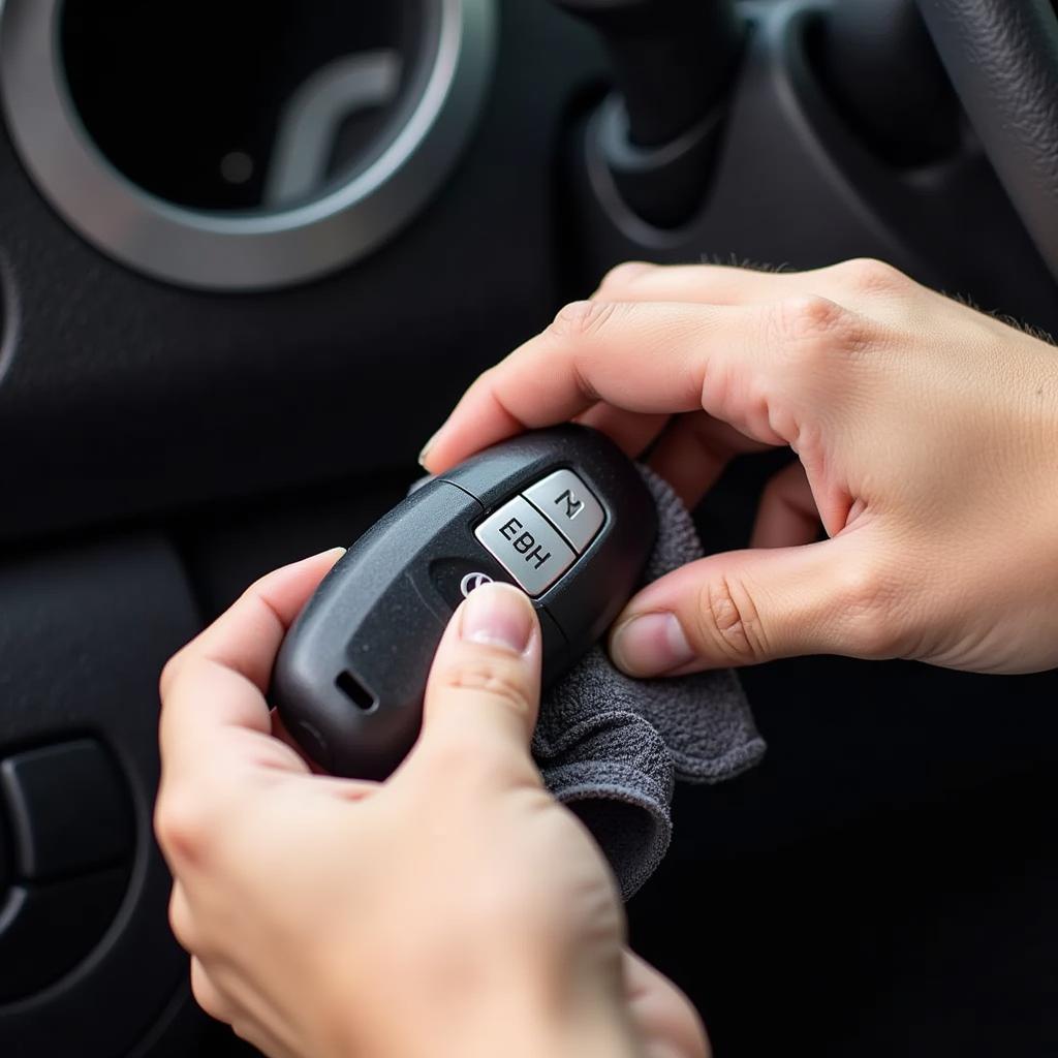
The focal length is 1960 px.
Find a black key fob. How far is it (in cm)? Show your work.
Pixel: (442, 559)
Opposite edges: (283, 720), (629, 464)
Size in pixels = √((629 − 283)² + (720 − 464)²) = 430 px
Physical size ≈ 9.3 cm
Distance = focal length × physical size ÷ size in pixels = 1960 × 9.3 ÷ 430 = 42.4 cm
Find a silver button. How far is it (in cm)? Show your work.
Pixel: (526, 545)
Opposite edges: (495, 514), (558, 578)
Size in pixels = √((558 − 495)² + (578 − 514)²) = 90 px
Physical size ≈ 2.0 cm
Distance = focal length × physical size ÷ size in pixels = 1960 × 2.0 ÷ 90 = 43.6 cm
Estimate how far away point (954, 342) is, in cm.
43.9
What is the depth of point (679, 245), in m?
0.53
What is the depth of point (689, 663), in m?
0.45
